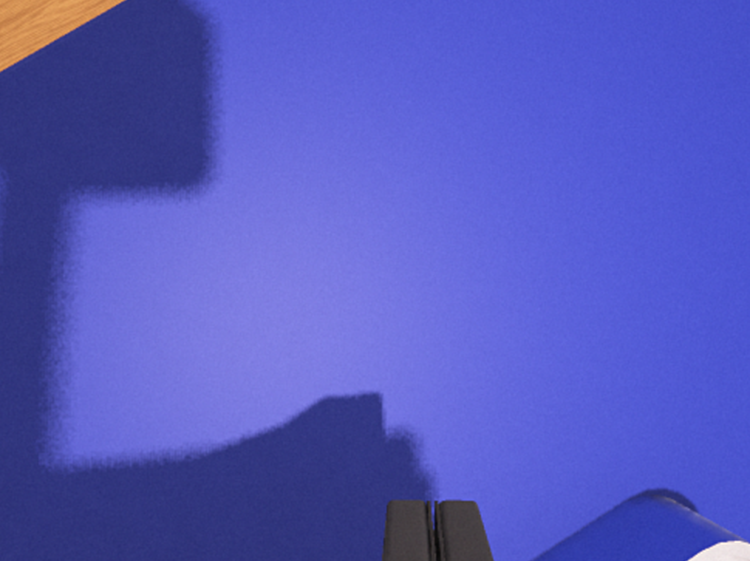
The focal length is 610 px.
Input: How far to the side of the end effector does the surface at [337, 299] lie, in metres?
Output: The lateral move that lines the hand up with the surface at [337, 299] is 0.024 m left.
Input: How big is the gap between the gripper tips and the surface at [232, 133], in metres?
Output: The surface at [232, 133] is located 0.114 m from the end effector's fingertips.
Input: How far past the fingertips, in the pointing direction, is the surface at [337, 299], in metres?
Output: The surface at [337, 299] lies ahead of the gripper tips, along the gripper axis, by 0.066 m.
